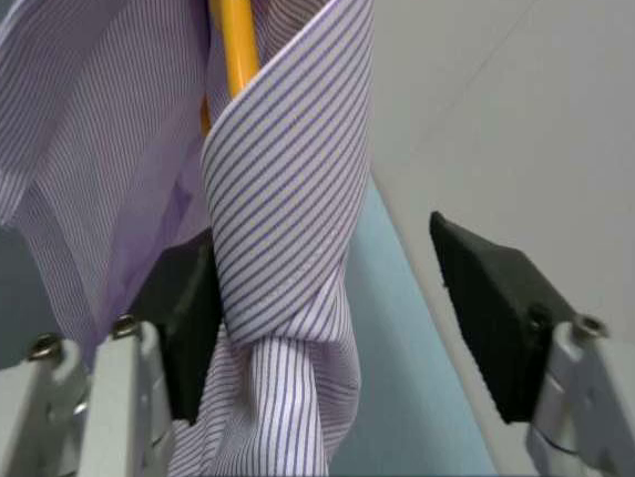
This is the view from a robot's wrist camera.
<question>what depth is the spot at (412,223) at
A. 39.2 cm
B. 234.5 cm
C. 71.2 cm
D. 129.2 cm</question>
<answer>C</answer>
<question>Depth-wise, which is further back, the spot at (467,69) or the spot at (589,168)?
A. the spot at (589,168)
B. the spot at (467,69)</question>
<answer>B</answer>
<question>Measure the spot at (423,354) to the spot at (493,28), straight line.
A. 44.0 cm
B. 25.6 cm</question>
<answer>A</answer>
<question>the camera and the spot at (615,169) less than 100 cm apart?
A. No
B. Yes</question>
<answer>B</answer>
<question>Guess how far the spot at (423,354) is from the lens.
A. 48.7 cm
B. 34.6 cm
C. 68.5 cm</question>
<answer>C</answer>
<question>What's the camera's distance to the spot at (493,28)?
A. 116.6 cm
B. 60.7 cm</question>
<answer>B</answer>
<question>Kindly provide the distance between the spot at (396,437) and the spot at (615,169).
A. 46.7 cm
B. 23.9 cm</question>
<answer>A</answer>
